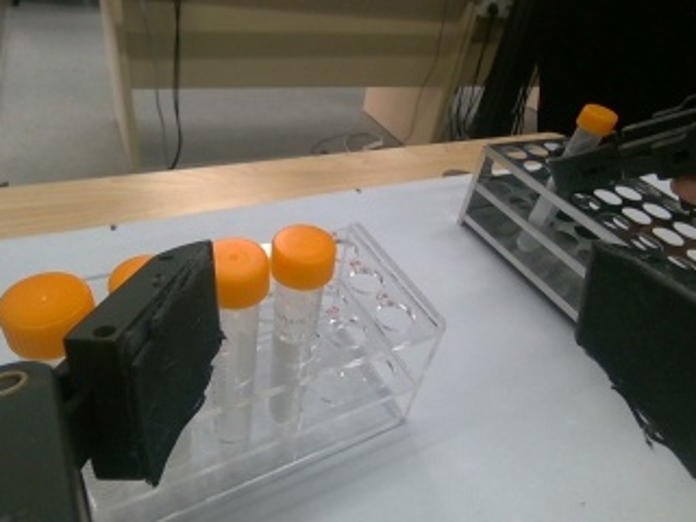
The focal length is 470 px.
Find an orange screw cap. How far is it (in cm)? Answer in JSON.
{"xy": [240, 255], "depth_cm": 14.0}
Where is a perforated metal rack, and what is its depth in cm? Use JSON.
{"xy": [627, 214], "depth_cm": 30.6}
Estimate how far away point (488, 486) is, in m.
0.23
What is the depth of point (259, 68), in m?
1.48
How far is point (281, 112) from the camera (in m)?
2.23
